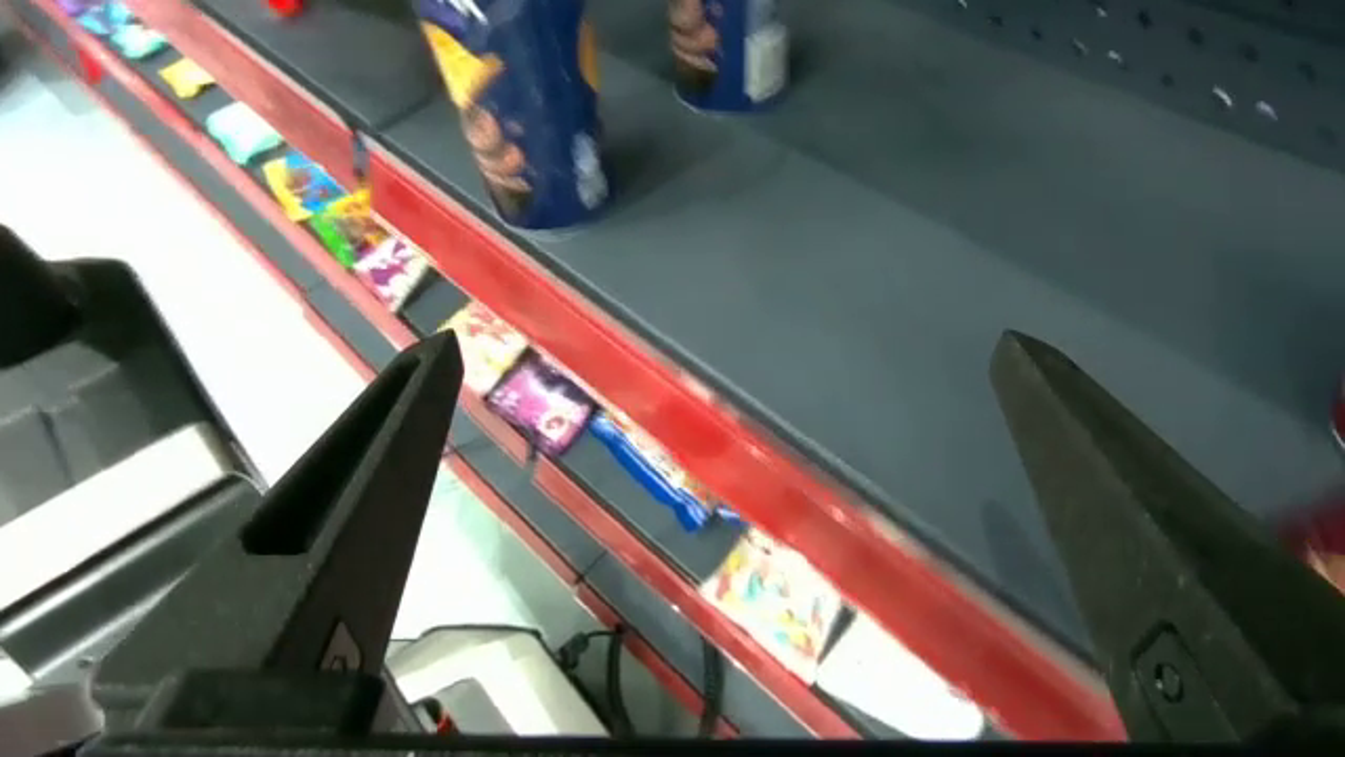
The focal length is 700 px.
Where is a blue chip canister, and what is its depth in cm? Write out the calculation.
Location: (730, 38)
Edges: (673, 55), (787, 55)
Apparent size = 787 - 673 = 114 px
True size ~ 6.1 cm
Depth = focal length * true size / apparent size = 700 * 6.1 / 114 = 37.5 cm
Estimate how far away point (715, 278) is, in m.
0.33
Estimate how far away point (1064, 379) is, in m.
0.10
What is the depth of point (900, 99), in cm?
39.7
